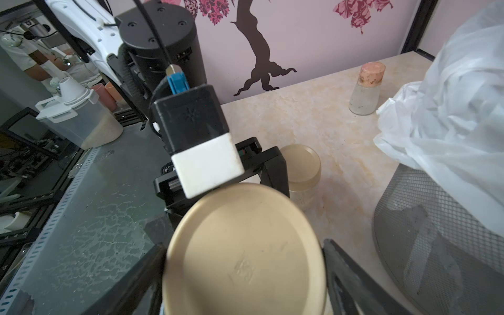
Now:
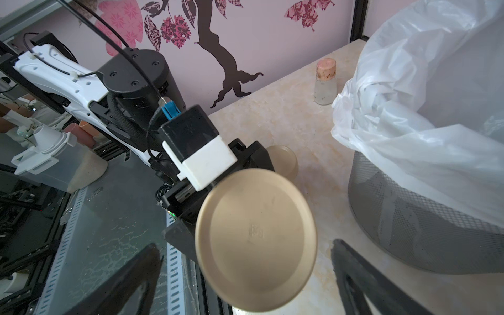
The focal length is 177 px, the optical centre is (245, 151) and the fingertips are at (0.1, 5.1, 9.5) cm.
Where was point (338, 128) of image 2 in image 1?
[388, 135]
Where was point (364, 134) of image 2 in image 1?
[436, 144]
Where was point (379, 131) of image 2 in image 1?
[469, 141]
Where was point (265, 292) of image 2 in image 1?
out of view
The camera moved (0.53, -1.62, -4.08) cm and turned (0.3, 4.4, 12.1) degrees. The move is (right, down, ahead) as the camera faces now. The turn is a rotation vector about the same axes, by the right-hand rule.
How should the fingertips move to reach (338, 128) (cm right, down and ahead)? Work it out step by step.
In image 1: (388, 135)
Lens distortion: small
Without the rotation = (388, 135) rotated by (-0.3, -4.4, -12.1) degrees = (361, 110)
Disparity in x = 361 - 338 = 23 px
Pixels from centre = 361 - 245 = 116 px
Depth = (focal length · move right - pixels from centre · move ahead) / disparity = (177 · 0.53 - 116 · (-4.08)) / 23 = (93.81 - (-473.28)) / 23 = 567.09 / 23 = 24.7 cm
Right of the camera = (x - centre x) · depth / focal length = (338 - 245) · 24.7 / 177 = 13.0 cm
Down from the camera = (y - centre y) · depth / focal length = (128 - 151) · 24.7 / 177 = -3.2 cm
From the fingertips = (right, down, depth) - fingertips = (13.0, -3.2, 24.7) - (0.1, 5.1, 9.5) = (12.9, -8.3, 15.2) cm
Would closing now pinch that exact spot? no
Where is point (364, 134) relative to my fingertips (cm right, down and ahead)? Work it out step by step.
In image 1: (436, 144)
Lens distortion: small
Without the rotation = (436, 144) rotated by (-0.3, -4.4, -12.1) degrees = (404, 110)
Disparity in x = 404 - 364 = 40 px
Pixels from centre = 404 - 245 = 159 px
Depth = (focal length · move right - pixels from centre · move ahead) / disparity = (177 · 0.53 - 159 · (-4.08)) / 40 = (93.81 - (-648.72)) / 40 = 742.53 / 40 = 18.6 cm
Right of the camera = (x - centre x) · depth / focal length = (364 - 245) · 18.6 / 177 = 12.5 cm
Down from the camera = (y - centre y) · depth / focal length = (134 - 151) · 18.6 / 177 = -1.8 cm
From the fingertips = (right, down, depth) - fingertips = (12.5, -1.8, 18.6) - (0.1, 5.1, 9.5) = (12.4, -6.9, 9.1) cm
Would closing now pinch that exact spot? no
